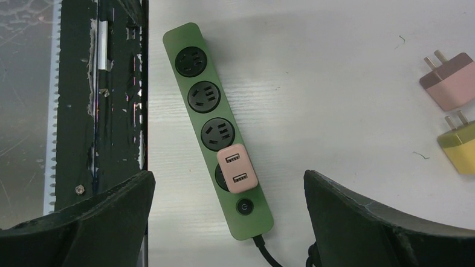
With 7cm more along my pointing direction, would I still be short of the plug at (x=454, y=84)? True or false? true
My fingers vs the plug at (x=454, y=84): how far apart, left to right (cm)? Just the number. Count left as positive. -22.7
